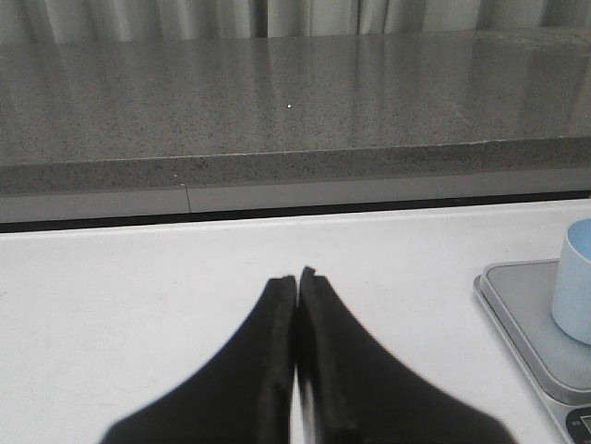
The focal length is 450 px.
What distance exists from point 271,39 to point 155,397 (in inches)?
34.74

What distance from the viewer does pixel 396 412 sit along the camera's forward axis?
0.202ft

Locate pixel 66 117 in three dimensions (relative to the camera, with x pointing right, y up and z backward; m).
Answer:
(-0.330, 0.120, -0.658)

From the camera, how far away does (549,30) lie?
1.107 m

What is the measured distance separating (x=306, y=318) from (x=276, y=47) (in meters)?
0.977

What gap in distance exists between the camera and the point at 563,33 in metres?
1.064

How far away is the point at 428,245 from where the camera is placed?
0.544 metres

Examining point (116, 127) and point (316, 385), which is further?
point (116, 127)

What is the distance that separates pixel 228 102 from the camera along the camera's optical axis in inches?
27.76

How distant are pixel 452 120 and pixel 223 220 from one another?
13.29 inches

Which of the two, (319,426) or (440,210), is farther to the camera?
(440,210)

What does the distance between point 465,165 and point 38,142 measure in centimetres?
54.8

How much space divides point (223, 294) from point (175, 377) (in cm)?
10.5

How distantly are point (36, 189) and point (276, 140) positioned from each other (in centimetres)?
29.8

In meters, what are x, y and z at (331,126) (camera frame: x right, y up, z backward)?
(0.049, 0.102, -0.615)

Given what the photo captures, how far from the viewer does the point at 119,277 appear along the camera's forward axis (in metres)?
0.506

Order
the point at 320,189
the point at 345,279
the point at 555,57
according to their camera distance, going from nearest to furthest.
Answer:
1. the point at 345,279
2. the point at 320,189
3. the point at 555,57

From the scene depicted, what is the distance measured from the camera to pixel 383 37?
1070mm

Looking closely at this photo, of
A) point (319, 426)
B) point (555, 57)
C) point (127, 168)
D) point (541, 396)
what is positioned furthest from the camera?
point (555, 57)

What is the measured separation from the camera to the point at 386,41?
103.2cm

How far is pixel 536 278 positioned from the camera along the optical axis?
0.435m

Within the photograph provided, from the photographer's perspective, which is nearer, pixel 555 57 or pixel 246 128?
pixel 246 128

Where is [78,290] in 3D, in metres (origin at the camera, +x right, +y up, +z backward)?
(-0.234, -0.096, -0.489)
